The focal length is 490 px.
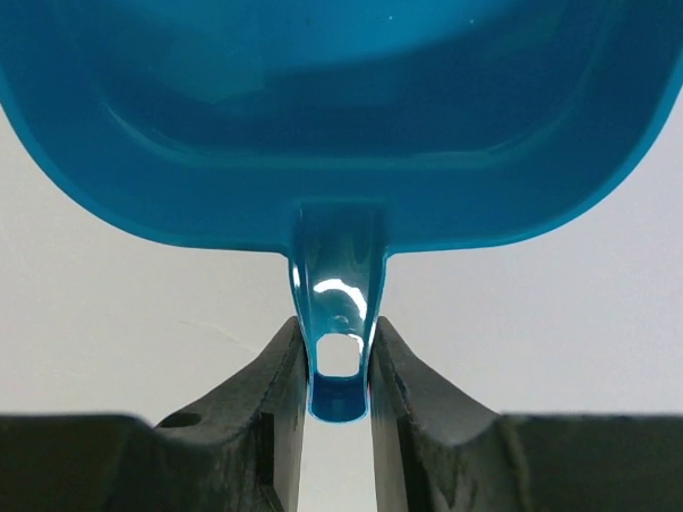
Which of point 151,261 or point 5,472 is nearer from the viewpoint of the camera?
point 5,472

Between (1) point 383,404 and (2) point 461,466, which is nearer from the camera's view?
(2) point 461,466

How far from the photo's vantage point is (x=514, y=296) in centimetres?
24.1

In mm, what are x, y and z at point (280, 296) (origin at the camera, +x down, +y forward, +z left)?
(20, 243, 30)

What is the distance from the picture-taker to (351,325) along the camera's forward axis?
0.121m

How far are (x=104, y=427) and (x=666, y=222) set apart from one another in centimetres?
26.2

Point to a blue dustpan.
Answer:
[331, 104]

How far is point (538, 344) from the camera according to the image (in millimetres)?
247

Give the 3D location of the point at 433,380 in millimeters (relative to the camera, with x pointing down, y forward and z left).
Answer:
(23, 89, -17)

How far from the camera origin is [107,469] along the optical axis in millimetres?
32

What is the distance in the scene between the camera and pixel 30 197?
230mm

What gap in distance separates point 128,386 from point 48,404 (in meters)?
0.046

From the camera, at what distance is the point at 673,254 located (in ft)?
0.767

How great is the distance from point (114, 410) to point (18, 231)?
103 mm

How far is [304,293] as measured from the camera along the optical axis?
0.117 metres

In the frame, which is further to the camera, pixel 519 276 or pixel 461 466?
pixel 519 276

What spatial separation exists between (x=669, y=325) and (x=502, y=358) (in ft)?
0.271

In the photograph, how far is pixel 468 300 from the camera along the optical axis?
0.792ft
